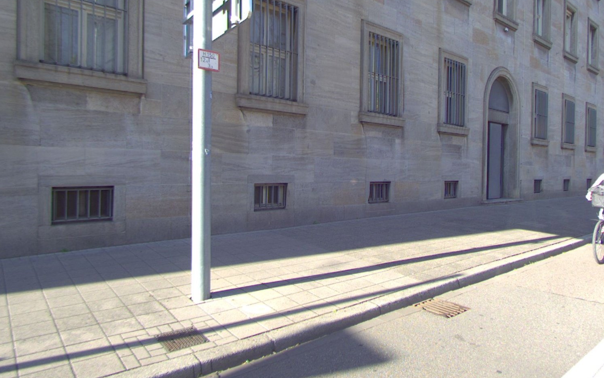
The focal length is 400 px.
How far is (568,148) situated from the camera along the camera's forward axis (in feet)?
59.3

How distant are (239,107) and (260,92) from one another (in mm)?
601

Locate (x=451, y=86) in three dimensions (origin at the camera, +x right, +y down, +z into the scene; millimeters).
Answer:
(4882, -3205, 12815)

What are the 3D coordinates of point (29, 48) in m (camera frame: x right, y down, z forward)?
(-3.73, -1.85, 5.60)

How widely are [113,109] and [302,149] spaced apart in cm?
375

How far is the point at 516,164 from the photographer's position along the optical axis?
1511cm

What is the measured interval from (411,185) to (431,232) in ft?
10.1

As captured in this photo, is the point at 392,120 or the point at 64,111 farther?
the point at 392,120

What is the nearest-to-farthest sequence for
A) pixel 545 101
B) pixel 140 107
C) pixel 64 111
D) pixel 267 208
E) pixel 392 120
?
pixel 64 111, pixel 140 107, pixel 267 208, pixel 392 120, pixel 545 101

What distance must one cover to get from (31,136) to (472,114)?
466 inches

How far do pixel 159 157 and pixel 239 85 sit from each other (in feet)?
6.57

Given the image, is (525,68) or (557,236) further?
(525,68)

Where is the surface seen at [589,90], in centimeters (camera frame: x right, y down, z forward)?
(1462, -480, 1970)

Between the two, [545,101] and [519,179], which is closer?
[519,179]

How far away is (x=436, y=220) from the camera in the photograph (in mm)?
9624

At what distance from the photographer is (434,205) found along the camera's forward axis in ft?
38.5

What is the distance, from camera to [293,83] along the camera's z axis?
854 centimetres

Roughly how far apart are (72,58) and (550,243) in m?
8.92

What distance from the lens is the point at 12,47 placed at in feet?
18.2

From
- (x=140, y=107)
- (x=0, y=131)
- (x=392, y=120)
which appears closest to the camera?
(x=0, y=131)

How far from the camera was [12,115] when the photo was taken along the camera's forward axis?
18.3ft

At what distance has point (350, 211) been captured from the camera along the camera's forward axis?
9592mm

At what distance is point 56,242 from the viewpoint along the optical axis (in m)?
5.98
